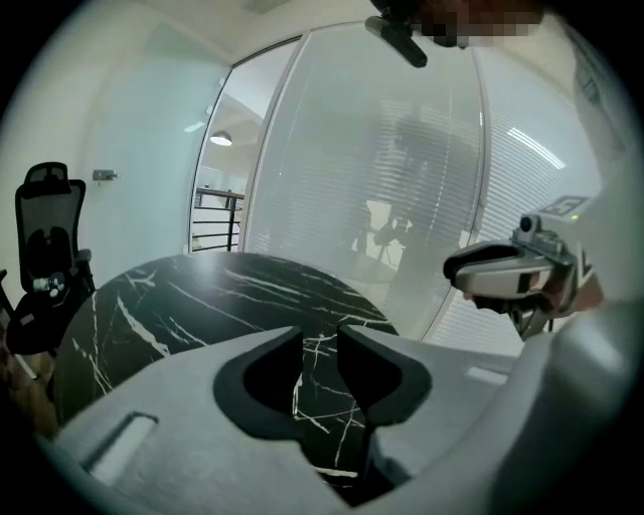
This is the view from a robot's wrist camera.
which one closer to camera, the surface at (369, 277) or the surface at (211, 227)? The surface at (369, 277)
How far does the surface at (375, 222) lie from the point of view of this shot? 0.604m
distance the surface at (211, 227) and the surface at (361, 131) 2.074m
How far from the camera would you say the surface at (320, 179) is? 0.661m
